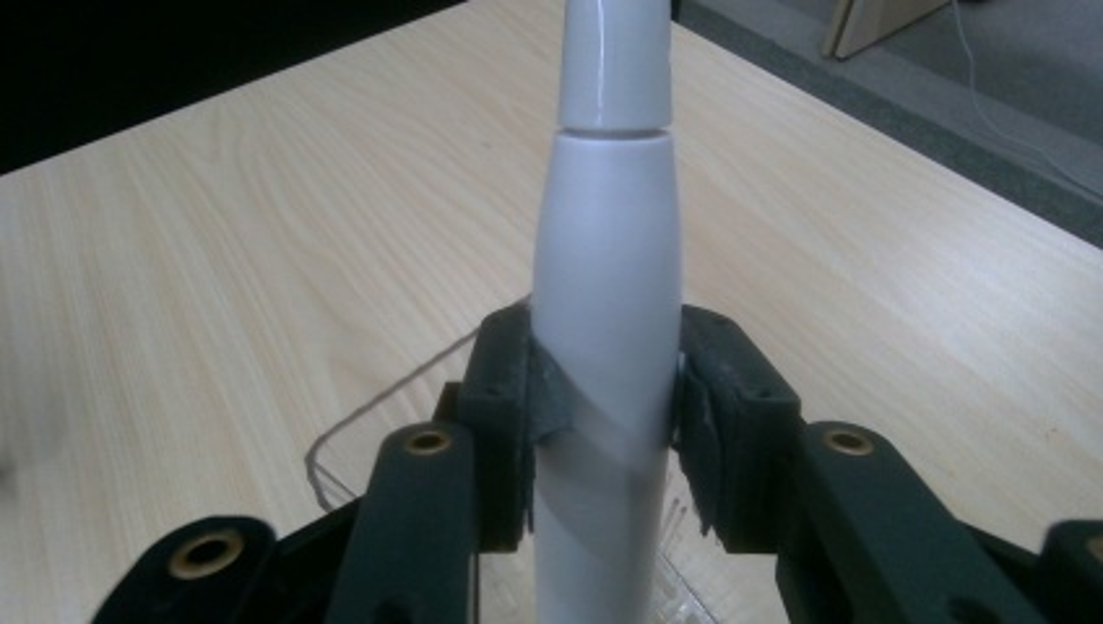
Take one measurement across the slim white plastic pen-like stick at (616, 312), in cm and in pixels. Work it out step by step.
True span ≈ 2.3 cm
Opposite edges: (534, 312), (680, 312)
Span in pixels = 680 − 534 = 146 px
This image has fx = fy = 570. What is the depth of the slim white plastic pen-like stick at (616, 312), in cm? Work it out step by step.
Distance = focal length × true span / span in pixels = 570 × 2.3 / 146 = 9.0 cm
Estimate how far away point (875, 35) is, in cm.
152.3
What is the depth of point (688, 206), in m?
0.334
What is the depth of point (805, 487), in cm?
6.6
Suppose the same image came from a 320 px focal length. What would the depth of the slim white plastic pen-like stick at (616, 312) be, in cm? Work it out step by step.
Distance = focal length × true span / span in pixels = 320 × 2.3 / 146 = 5.0 cm
